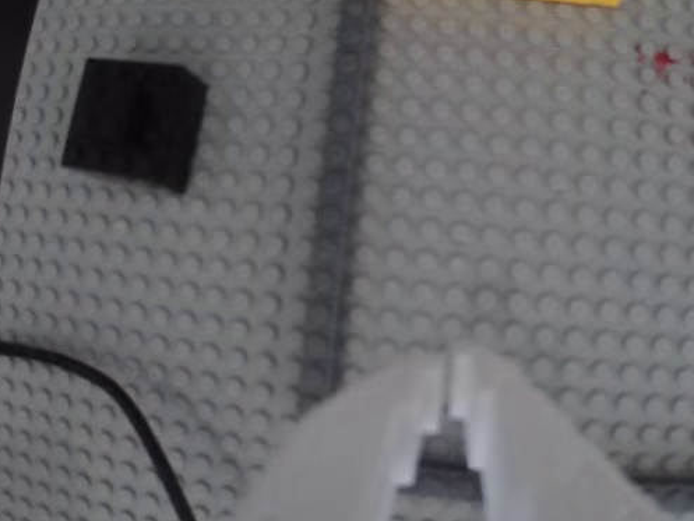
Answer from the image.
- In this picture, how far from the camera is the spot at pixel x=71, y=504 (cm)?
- 19.9 cm
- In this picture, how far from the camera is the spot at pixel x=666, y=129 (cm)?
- 20.9 cm
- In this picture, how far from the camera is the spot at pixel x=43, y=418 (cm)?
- 20.1 cm
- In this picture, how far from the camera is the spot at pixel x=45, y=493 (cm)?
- 19.9 cm
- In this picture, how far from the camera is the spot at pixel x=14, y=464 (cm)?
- 20.0 cm
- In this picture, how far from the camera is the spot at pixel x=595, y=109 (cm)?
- 20.8 cm
